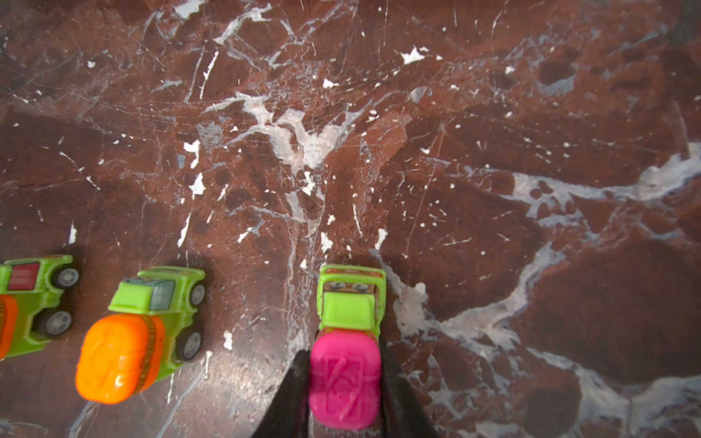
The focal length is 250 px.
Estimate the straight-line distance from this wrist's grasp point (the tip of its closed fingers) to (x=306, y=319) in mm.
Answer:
33

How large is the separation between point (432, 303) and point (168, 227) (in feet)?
0.486

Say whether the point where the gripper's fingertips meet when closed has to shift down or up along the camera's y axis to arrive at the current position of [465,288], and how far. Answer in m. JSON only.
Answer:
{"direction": "up", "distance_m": 0.021}

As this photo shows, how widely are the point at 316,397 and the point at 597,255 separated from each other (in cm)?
13.4

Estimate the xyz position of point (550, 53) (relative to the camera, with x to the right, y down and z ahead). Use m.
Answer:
(0.112, -0.083, 0.131)

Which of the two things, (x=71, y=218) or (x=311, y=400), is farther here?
(x=71, y=218)

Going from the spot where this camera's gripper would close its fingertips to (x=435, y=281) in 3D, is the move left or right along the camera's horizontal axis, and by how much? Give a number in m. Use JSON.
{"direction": "right", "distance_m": 0.046}

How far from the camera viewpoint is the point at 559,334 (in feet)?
0.353

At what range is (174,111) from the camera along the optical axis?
15.7 cm

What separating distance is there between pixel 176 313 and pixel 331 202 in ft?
0.292

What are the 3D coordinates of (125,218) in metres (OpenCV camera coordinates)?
(-0.128, -0.001, 0.147)

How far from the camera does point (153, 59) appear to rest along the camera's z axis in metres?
0.167

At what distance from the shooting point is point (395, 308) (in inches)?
4.66

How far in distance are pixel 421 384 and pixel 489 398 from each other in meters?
0.028

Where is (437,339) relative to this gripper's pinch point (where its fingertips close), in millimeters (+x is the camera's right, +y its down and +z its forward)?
(45, 1, 19)

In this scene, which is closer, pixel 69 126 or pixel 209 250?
pixel 209 250

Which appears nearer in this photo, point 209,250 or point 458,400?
point 458,400

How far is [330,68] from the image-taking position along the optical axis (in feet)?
0.484

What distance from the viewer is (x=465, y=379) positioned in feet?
0.358

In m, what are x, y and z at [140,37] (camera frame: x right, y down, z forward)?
(-0.139, -0.119, 0.172)

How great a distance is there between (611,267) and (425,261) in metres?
0.080

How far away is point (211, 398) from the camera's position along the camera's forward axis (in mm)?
122

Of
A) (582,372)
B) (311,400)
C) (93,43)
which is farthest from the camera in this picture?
(93,43)

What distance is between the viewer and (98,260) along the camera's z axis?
0.474ft

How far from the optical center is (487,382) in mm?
108

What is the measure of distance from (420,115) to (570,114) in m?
0.073

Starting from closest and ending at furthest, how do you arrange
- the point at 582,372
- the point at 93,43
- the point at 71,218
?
the point at 582,372
the point at 71,218
the point at 93,43
